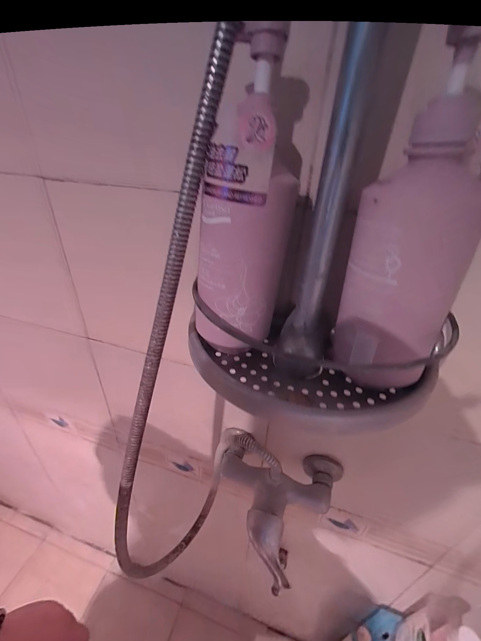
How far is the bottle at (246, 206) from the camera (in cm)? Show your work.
Edge pixels: (262, 21), (238, 352)
Actual size ≈ 28.2 cm
Apparent size = sqrt((262 - 238)^2 + (352 - 21)^2) = 332 px
Focal length ≈ 280 px
Distance = focal length * actual size / apparent size = 280 * 28.2 / 332 = 23.8 cm
